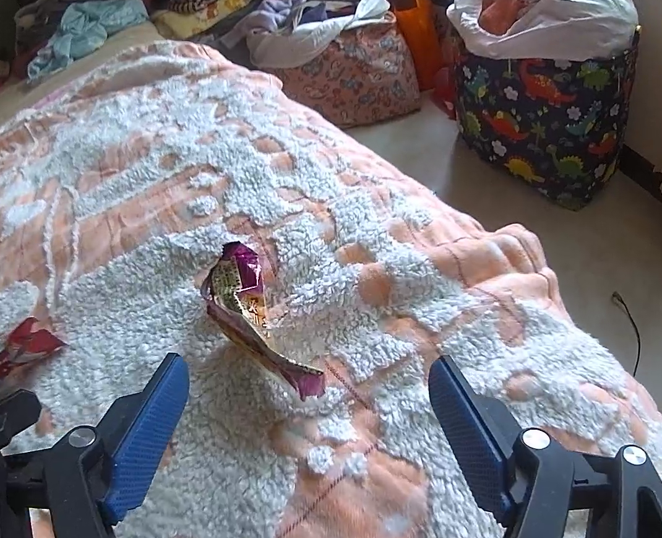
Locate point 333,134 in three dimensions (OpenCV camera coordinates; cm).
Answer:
(0.3, -10.5, 28.5)

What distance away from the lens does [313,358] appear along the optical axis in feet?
0.531

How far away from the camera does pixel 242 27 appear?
1.080 metres

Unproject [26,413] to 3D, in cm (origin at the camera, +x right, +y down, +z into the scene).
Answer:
(-13.9, 6.8, 12.3)

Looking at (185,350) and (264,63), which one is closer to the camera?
(185,350)

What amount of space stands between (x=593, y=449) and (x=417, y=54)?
4.517 ft

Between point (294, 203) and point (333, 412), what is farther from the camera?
point (294, 203)

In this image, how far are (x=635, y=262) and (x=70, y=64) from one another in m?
1.628

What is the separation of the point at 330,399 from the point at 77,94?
1.879 ft

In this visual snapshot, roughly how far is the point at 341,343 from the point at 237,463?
0.068 metres

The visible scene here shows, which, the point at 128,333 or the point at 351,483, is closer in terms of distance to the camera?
the point at 351,483

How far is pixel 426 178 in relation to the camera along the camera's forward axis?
102.4 cm

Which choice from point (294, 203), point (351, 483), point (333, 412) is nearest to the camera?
point (351, 483)

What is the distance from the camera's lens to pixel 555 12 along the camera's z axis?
0.556 meters

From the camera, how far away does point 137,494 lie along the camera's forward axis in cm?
6.8

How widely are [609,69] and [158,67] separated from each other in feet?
2.887

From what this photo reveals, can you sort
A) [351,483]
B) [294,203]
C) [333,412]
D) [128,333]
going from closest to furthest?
1. [351,483]
2. [333,412]
3. [128,333]
4. [294,203]

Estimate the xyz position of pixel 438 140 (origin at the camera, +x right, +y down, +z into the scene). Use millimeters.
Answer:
(348, -410, 1137)

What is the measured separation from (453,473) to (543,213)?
96.2cm

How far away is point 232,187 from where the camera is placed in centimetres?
22.0

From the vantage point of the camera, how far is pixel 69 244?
0.692ft

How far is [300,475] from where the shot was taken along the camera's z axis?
0.130 metres

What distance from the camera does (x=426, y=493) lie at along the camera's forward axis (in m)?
0.123
